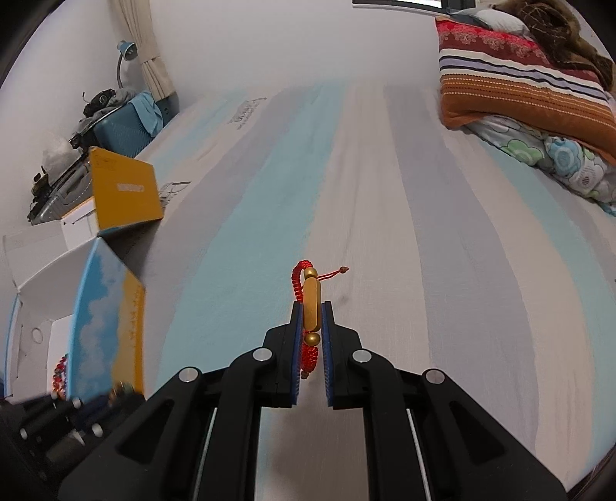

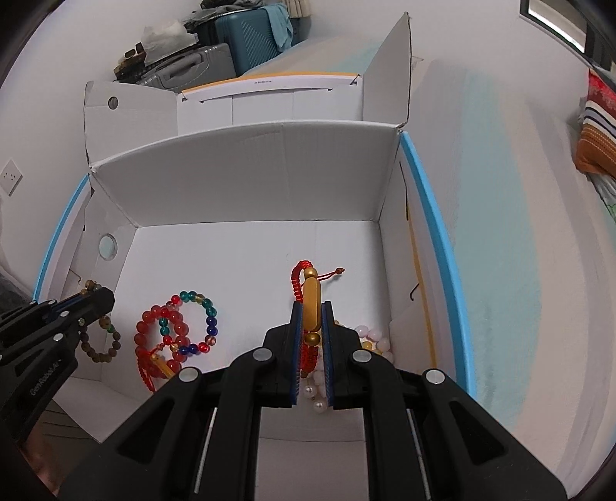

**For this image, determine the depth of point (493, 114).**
Point (493, 114) sits about 46.4 cm away.

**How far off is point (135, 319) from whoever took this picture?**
Depth: 20.9 cm.

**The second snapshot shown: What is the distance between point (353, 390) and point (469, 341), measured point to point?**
6.1 cm

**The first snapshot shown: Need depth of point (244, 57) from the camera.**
About 80.1 cm.

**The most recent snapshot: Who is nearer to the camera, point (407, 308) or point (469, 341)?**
The nearer one is point (469, 341).

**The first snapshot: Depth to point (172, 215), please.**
Roughly 42.1 cm.

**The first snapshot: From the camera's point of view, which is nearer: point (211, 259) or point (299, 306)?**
Looks like point (299, 306).

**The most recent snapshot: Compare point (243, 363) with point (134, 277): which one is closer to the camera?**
Point (243, 363), it seems.

